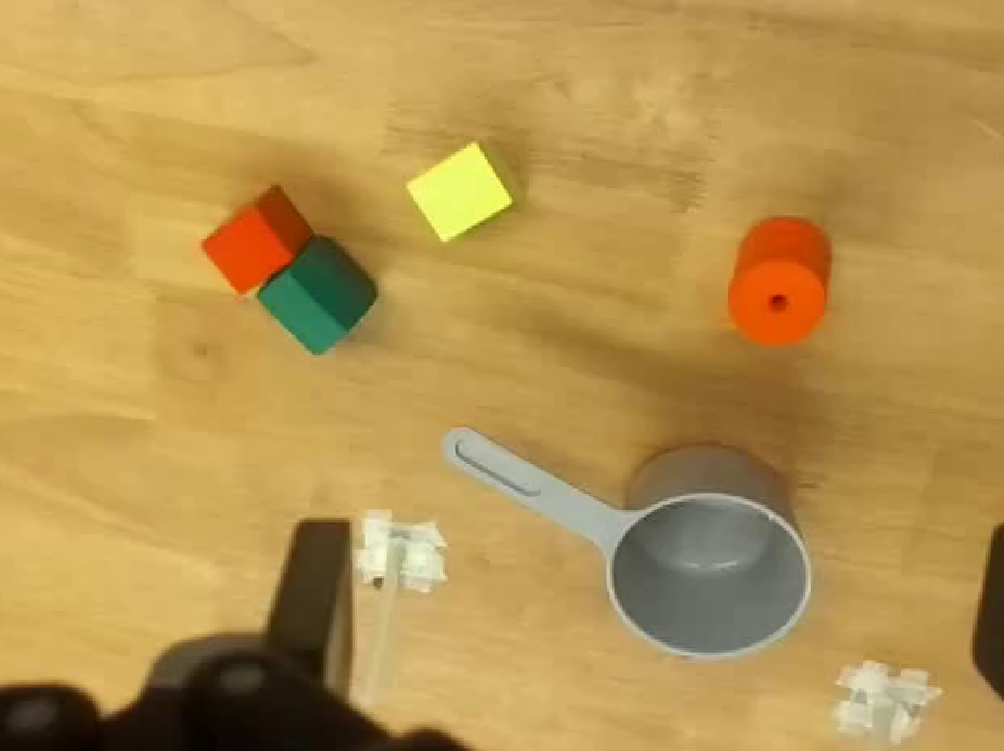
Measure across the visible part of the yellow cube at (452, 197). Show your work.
Physical size ≈ 3.6 cm
Edge pixels: (421, 216), (497, 171)
Size in the image = √((497 − 421)² + (216 − 171)²) = 88 px
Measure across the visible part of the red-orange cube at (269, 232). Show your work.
Physical size ≈ 4.4 cm
Edge pixels: (218, 272), (298, 210)
Size in the image = √((298 − 218)² + (272 − 210)²) = 101 px
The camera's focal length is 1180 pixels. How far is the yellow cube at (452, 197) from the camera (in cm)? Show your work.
Depth = focal length × physical size ÷ size in the image = 1180 × 3.6 ÷ 88 = 48.3 cm
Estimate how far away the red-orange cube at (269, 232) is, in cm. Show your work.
Depth = focal length × physical size ÷ size in the image = 1180 × 4.4 ÷ 101 = 51.4 cm
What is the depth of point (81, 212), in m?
0.537
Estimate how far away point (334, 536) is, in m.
0.145
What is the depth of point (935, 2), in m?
0.438
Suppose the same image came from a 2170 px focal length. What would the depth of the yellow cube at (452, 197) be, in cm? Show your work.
Depth = focal length × physical size ÷ size in the image = 2170 × 3.6 ÷ 88 = 88.8 cm
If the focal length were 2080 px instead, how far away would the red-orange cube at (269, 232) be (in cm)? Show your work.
Depth = focal length × physical size ÷ size in the image = 2080 × 4.4 ÷ 101 = 90.6 cm
